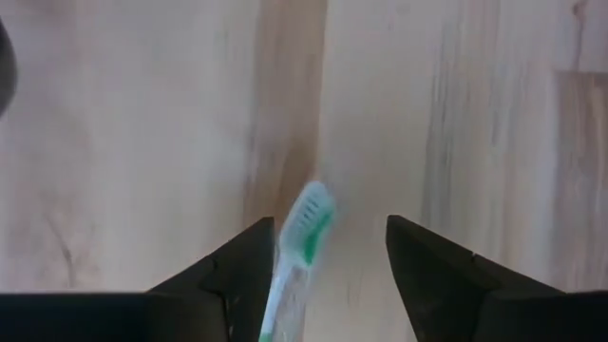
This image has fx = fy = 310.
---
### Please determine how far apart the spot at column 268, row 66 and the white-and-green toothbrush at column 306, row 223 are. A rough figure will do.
6 cm

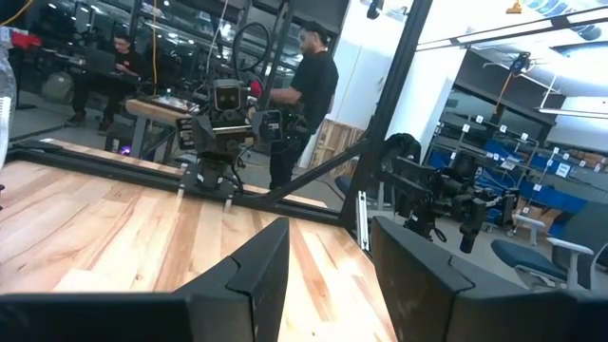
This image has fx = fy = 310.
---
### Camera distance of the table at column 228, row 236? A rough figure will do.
56 cm

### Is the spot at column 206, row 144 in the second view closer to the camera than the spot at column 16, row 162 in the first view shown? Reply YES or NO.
NO

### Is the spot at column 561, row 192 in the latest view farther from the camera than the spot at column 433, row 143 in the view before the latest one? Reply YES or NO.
YES

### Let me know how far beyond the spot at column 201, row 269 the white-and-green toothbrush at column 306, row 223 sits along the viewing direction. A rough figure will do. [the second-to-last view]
6 cm

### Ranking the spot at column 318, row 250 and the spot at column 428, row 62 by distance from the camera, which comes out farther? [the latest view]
The spot at column 428, row 62

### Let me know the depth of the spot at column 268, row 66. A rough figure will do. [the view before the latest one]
12 cm

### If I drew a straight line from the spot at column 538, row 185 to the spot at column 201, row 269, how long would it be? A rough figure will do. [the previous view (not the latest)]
13 cm

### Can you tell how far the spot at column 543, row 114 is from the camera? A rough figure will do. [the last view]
441 cm

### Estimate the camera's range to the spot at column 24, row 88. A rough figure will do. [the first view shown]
12 cm

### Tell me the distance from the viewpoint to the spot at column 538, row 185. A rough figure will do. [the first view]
12 cm

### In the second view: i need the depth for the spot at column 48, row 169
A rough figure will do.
59 cm

